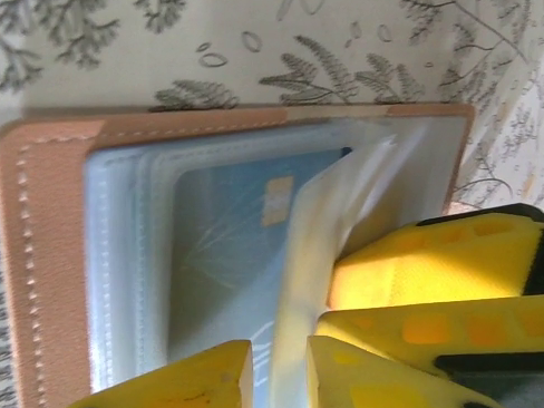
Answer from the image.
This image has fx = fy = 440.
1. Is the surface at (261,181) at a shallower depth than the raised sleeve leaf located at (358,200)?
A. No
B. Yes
B.
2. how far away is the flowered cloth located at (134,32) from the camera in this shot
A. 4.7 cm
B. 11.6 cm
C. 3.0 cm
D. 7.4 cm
D.
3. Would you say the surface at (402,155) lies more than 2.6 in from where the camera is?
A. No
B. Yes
B.
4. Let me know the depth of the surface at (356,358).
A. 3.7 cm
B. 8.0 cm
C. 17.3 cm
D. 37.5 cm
B.
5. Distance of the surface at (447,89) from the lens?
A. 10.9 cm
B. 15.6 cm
B.
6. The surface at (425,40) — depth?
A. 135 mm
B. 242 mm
A.
